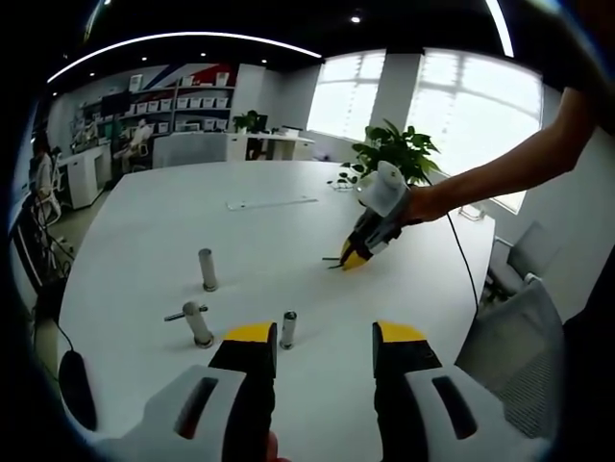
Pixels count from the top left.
Estimate how far from the lens point x=314, y=130 is. Answer in metres.
3.8 metres

Say the depth of point x=347, y=389. Answer in metres.
0.2 metres

Work out how far point x=277, y=131 is from the camera's viewpoint. Answer in metres.
3.4 metres

Is point x=226, y=122 less than 10 metres out from the lens? Return a boolean.
true

What is the distance between the camera and point x=159, y=311? Answer in metres.
0.2 metres

Tell me the distance from the viewpoint to point x=307, y=77. Answer in metres.
3.7 metres

Please estimate how far point x=159, y=311 lies from point x=307, y=77. Answer in metres.
5.1 metres

